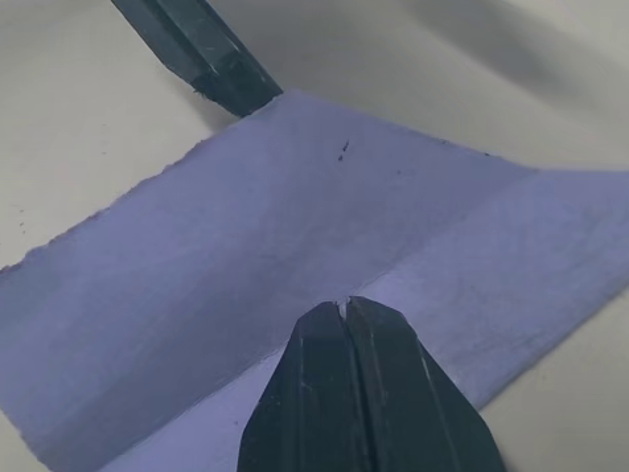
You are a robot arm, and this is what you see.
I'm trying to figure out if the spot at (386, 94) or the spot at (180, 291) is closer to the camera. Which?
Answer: spot at (180, 291)
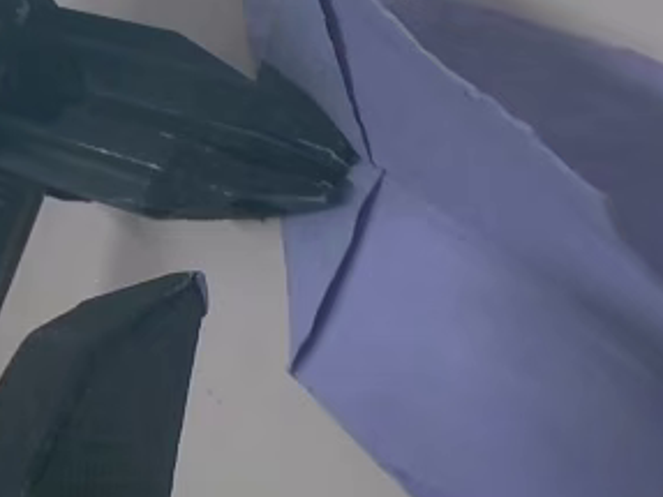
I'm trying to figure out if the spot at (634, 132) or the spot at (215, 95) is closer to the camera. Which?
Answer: spot at (634, 132)
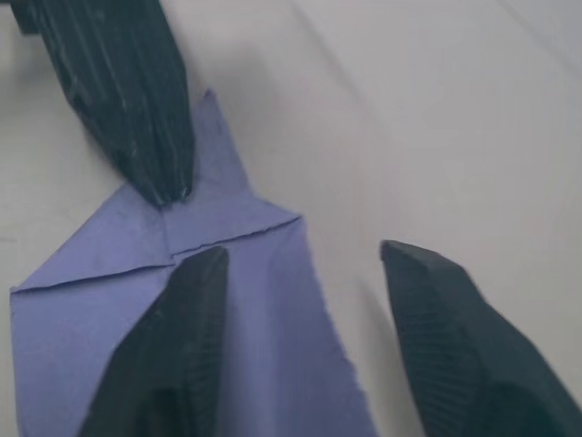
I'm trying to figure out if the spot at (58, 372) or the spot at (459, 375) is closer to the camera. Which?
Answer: spot at (459, 375)
